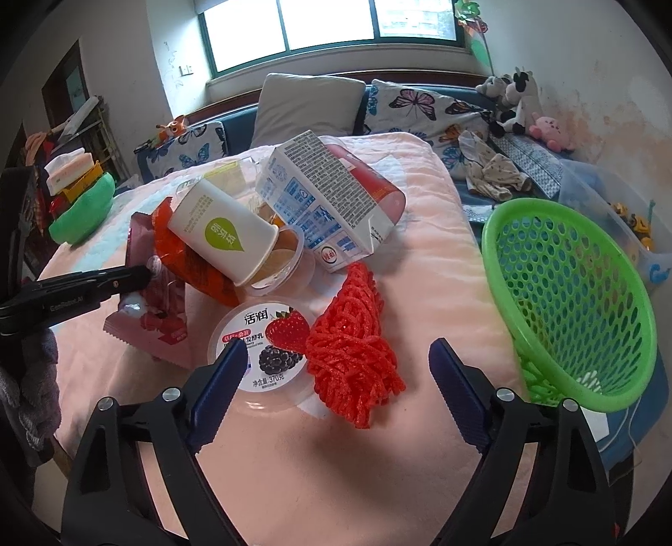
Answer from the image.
Q: Please tell me the depth of the surface at 509,186 as seen from the camera.
[A] 121.9 cm
[B] 81.8 cm
A: [B] 81.8 cm
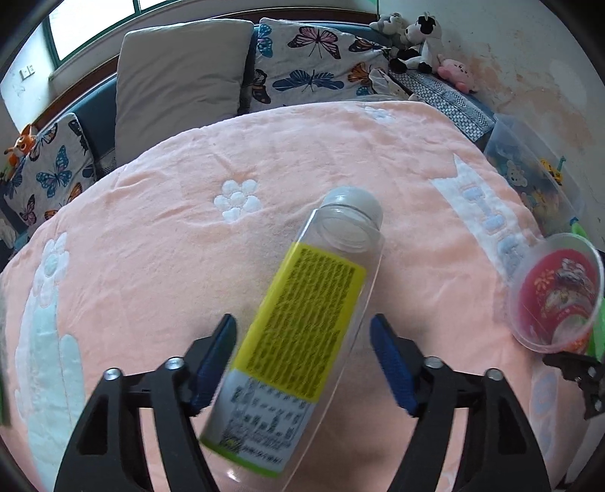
Q: Please tell me the depth of the surface at 456,281 as seen from the camera.
[A] 15.2 cm
[B] 8.3 cm
A: [A] 15.2 cm
